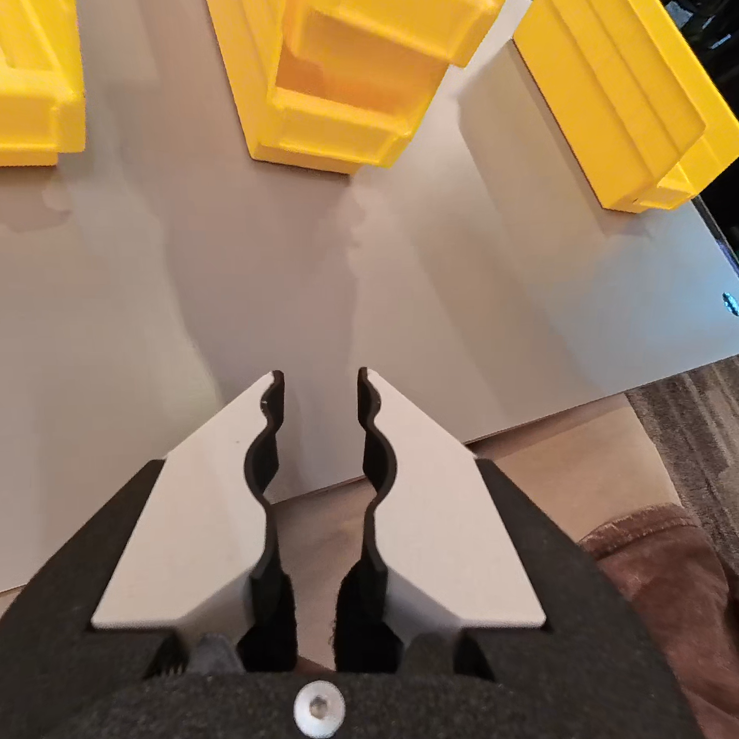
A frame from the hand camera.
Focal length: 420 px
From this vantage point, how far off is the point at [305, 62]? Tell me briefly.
The range from the camera to the point at [305, 62] is 23.2 cm.

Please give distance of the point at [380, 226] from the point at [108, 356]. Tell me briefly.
The distance separating the point at [380, 226] and the point at [108, 356] is roughly 20.8 cm.

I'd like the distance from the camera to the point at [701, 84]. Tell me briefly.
In camera coordinates, the point at [701, 84] has a depth of 52.9 cm.

